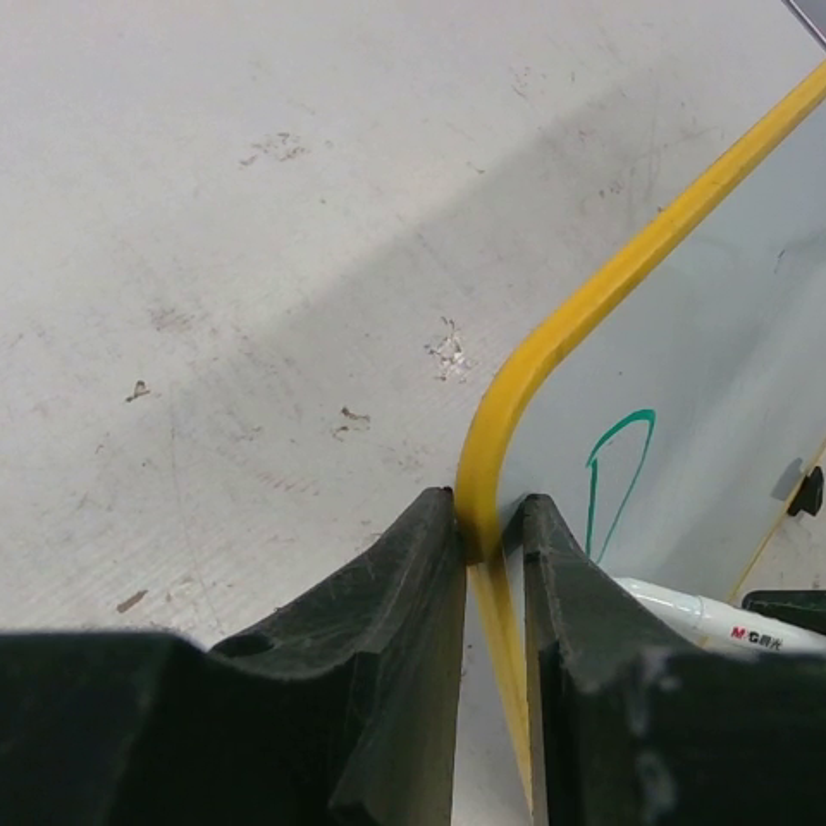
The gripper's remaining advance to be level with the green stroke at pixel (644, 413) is thirty-four millimetres.
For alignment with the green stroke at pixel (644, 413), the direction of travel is right.
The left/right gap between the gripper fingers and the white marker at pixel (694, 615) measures fifty-two millimetres to the right.
